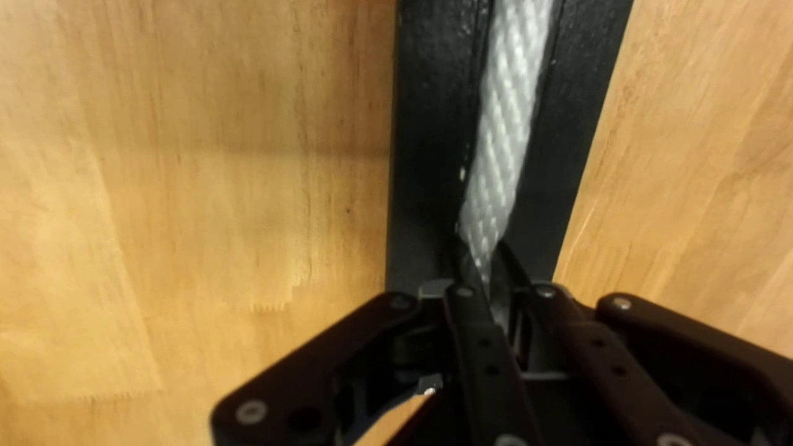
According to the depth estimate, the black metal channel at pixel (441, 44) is 5.5 inches from the camera.
